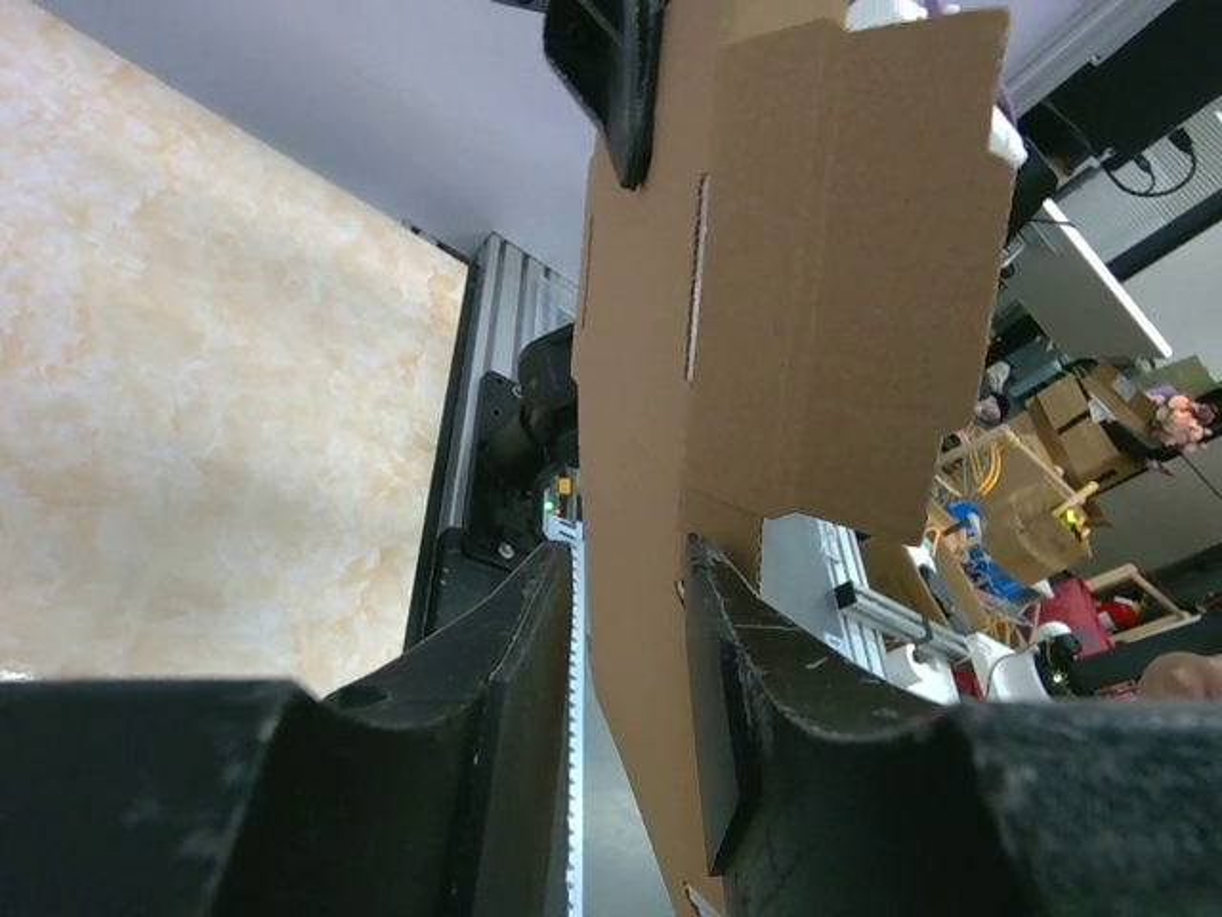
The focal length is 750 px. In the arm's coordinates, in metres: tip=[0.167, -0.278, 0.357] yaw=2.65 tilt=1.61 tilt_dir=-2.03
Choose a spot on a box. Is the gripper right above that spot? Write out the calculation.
Box: pixel (787, 295)
Where the gripper would land: (184, 893)
Offset right in the image ≈ -0.007 m, after correcting for the viewing angle (in raw pixels, the point is right of the landing spot)
Offset up in the image ≈ 0.020 m
Image right, in the arm's axes = (cos(yaw), sin(yaw)) = (cos(2.65), sin(2.65)) = (-0.882, 0.472)
Image up, in the arm's axes = (-sin(yaw), cos(yaw)) = (-0.472, -0.882)
Move = offset right × image right + offset up × image up = -0.007 × (-0.882, 0.472) + 0.020 × (-0.472, -0.882) = (-0.003, -0.021) m
New position = tip + move = (0.167, -0.278) + (-0.003, -0.021) = (0.164, -0.299) m
Distance to move = √((-0.003)² + (-0.021)²) = 0.021 m
Lined up (within 0.02 m)? 0.021 ≥ 0.02, so no
